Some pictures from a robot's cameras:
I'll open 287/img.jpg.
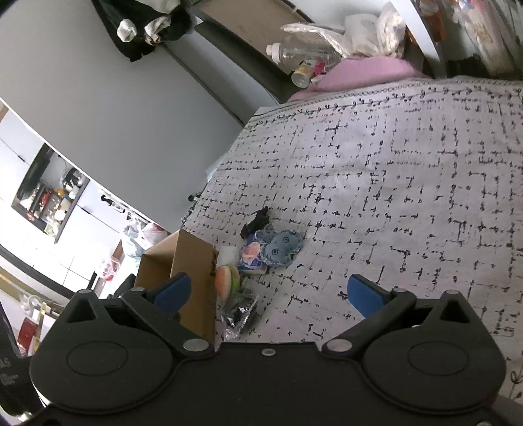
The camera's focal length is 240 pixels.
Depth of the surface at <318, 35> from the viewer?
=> About 52.2 centimetres from the camera.
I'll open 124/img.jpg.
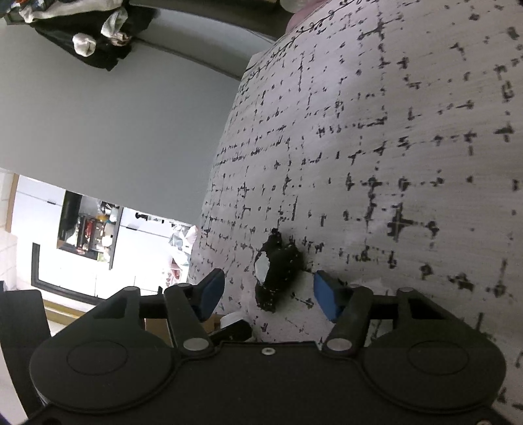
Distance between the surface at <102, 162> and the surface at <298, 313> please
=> Somewhere around 127.4 centimetres.
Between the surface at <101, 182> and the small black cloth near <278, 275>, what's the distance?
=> The distance is about 124.0 centimetres.
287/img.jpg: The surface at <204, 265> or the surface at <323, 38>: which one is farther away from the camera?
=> It would be the surface at <323, 38>.
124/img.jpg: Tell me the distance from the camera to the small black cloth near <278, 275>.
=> Approximately 17.9 centimetres.
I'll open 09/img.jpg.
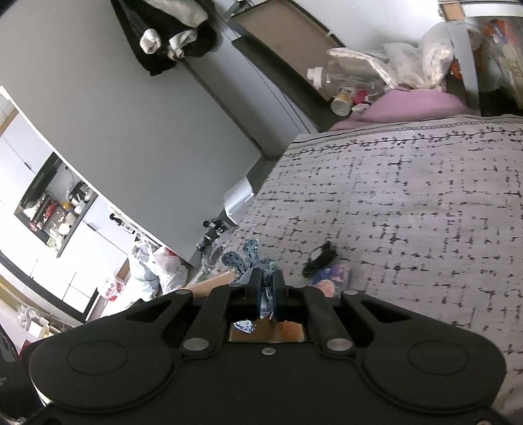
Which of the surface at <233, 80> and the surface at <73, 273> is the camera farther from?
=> The surface at <73, 273> is further.
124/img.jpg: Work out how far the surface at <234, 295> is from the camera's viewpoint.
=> It's 25.6 centimetres away.
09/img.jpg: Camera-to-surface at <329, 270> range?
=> Around 33.8 centimetres.
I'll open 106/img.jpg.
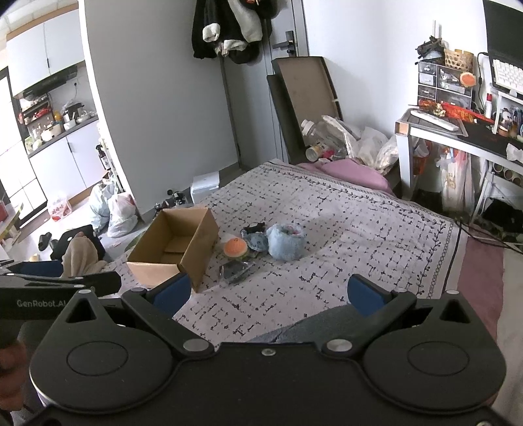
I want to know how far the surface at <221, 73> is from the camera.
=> The surface at <221, 73> sits about 156.5 centimetres away.
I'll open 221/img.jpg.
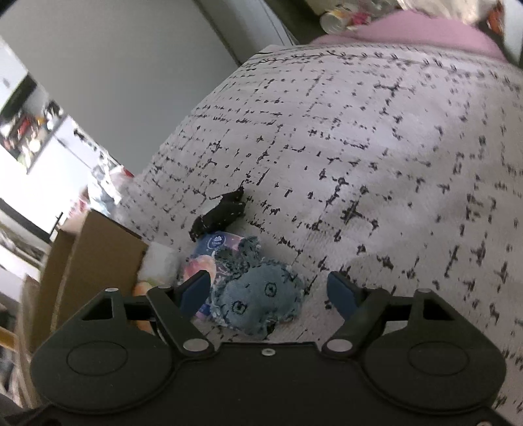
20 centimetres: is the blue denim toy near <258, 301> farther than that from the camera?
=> Nope.
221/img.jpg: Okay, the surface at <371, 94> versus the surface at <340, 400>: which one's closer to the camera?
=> That would be the surface at <340, 400>.
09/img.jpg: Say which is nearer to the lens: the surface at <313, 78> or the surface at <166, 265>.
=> The surface at <313, 78> is nearer the lens.
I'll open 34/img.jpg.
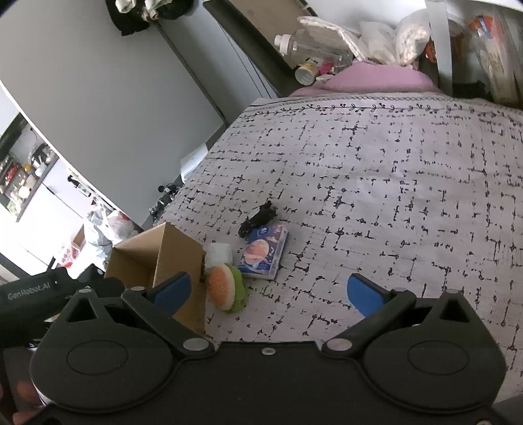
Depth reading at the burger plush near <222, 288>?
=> About 28.4 centimetres.
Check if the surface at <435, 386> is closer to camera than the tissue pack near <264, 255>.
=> Yep.
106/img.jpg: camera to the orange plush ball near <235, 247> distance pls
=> Depth: 53.9 centimetres.
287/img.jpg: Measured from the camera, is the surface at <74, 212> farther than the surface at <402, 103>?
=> Yep.
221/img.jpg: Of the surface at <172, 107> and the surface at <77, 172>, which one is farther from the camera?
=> It's the surface at <77, 172>.
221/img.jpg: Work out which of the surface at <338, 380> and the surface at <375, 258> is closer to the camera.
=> Going with the surface at <338, 380>.
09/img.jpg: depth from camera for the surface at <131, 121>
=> Roughly 112.3 centimetres from the viewpoint.
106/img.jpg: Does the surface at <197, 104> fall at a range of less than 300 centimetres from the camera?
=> Yep.
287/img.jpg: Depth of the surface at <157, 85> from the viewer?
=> Looks like 124.4 centimetres.
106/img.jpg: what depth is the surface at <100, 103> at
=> Roughly 107.6 centimetres.
